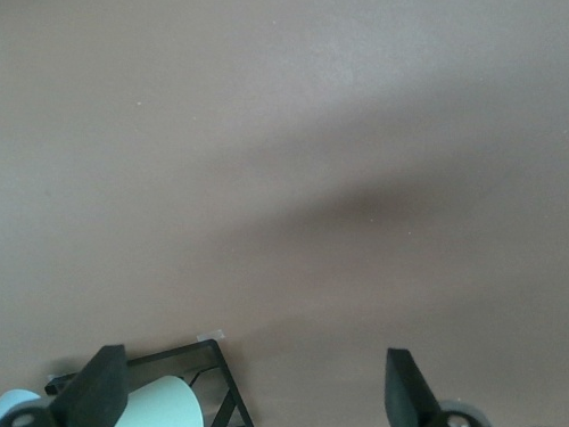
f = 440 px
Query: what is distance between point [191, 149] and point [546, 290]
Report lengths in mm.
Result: 357
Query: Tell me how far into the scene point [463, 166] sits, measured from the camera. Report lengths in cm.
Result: 38.4
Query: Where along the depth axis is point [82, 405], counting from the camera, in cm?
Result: 11.9
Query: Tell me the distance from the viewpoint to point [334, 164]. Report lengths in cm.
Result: 40.4
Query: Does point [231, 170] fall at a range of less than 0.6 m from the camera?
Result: yes
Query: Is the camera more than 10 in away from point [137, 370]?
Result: yes
